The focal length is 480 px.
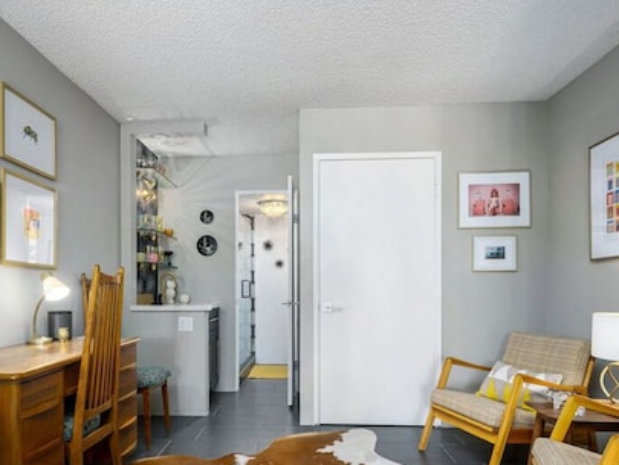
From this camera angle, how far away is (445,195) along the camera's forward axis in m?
3.90

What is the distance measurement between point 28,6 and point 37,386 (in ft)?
6.04

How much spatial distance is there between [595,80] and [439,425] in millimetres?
2607

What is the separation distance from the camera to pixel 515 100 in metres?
3.91

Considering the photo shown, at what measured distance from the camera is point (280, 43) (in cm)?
283

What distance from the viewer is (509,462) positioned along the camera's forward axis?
3.11 metres

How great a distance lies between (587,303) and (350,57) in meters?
2.17

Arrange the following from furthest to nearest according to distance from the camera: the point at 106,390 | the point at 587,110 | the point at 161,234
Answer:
1. the point at 161,234
2. the point at 587,110
3. the point at 106,390

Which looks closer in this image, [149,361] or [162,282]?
[149,361]

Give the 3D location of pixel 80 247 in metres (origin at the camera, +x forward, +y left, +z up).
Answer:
(3.24, 1.63, -0.10)

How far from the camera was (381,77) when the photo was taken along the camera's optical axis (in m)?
3.38

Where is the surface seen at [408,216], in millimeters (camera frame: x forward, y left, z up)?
(3899, -752, 116)

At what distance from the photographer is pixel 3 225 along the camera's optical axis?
232 cm

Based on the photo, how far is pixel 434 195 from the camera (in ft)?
12.8

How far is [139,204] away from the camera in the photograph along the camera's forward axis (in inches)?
170

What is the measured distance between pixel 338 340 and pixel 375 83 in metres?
1.91

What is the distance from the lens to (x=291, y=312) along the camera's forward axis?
13.8 feet

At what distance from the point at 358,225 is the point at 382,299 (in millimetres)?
603

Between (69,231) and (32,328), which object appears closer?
(32,328)

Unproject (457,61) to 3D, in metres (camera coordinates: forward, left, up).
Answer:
(3.21, -0.90, 1.05)

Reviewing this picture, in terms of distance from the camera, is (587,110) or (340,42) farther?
(587,110)

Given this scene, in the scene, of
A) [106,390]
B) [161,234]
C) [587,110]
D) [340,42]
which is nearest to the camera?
[106,390]

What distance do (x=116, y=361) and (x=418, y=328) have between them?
93.1 inches
